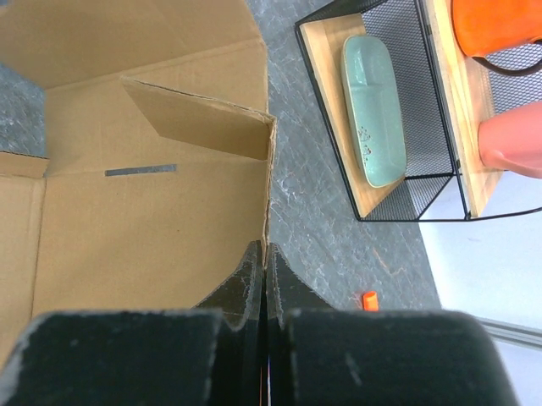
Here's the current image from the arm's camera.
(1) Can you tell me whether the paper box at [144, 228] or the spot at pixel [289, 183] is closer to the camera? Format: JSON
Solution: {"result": "paper box at [144, 228]"}
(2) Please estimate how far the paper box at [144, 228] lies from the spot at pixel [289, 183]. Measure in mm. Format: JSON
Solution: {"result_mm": 247}
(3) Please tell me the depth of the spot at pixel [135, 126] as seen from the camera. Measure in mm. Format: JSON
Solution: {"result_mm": 205}
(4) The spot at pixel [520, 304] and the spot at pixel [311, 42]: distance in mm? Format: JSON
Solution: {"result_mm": 626}
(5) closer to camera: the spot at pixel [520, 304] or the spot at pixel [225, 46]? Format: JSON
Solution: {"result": "spot at pixel [225, 46]"}
